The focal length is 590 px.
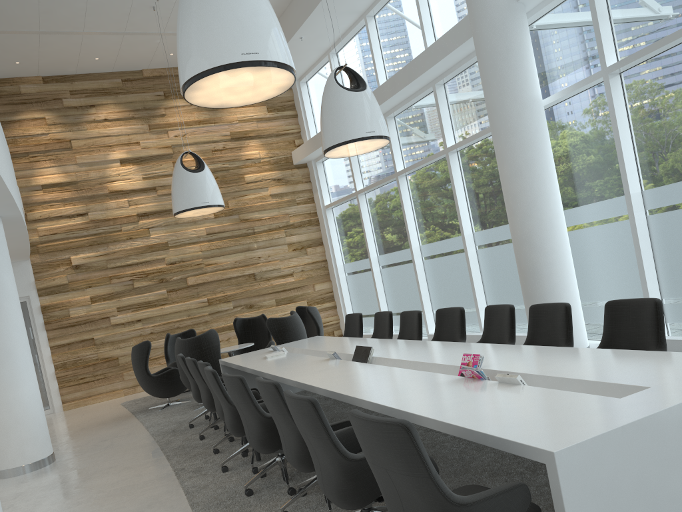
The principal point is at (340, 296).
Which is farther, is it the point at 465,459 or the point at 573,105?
the point at 573,105

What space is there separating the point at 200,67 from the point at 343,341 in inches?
158

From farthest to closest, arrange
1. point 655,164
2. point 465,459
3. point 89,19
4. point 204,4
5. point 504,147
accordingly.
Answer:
point 89,19, point 504,147, point 655,164, point 465,459, point 204,4

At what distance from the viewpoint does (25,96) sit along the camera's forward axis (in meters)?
11.8

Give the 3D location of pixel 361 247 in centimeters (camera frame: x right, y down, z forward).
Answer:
(46, -107, 1285)

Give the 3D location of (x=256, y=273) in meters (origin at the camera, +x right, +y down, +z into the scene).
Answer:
(-1.90, -0.52, 13.30)

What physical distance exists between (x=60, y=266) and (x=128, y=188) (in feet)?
6.93

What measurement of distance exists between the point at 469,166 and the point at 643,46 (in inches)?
131

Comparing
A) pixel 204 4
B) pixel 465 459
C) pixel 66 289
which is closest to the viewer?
pixel 204 4

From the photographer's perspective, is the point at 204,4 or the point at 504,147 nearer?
the point at 204,4

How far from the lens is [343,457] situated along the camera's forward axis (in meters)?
2.99

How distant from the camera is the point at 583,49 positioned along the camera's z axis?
22.6 ft

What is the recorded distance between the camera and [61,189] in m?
12.0

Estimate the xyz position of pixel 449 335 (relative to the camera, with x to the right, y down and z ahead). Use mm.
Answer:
(1173, 409, 6364)

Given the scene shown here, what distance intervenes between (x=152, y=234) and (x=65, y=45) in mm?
3863

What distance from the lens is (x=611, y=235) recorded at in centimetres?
707

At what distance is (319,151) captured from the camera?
1287cm

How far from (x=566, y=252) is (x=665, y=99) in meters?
1.91

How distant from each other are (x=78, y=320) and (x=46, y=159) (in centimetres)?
331

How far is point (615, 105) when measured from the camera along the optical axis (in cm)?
649

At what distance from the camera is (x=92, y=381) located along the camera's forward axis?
39.5 ft

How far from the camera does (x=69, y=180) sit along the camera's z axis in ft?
39.4

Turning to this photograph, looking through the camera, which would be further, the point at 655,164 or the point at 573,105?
the point at 573,105
